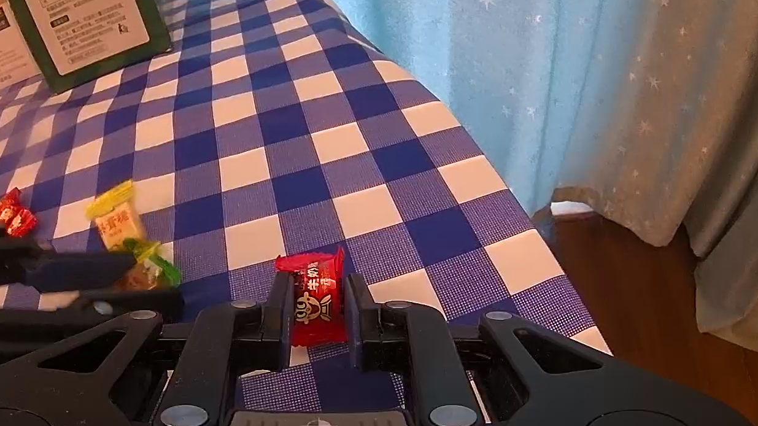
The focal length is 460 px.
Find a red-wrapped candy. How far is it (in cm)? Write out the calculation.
Location: (317, 274)
Edges: (308, 253), (322, 344)
Span in the image = sqrt((322 - 308)^2 + (344 - 253)^2) = 92 px
Physical span ≈ 3.0 cm
Distance from the camera = focal length * physical span / span in the image = 460 * 3.0 / 92 = 15.0 cm
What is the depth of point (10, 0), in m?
0.313
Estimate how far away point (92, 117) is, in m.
0.328
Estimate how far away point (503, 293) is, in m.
0.175
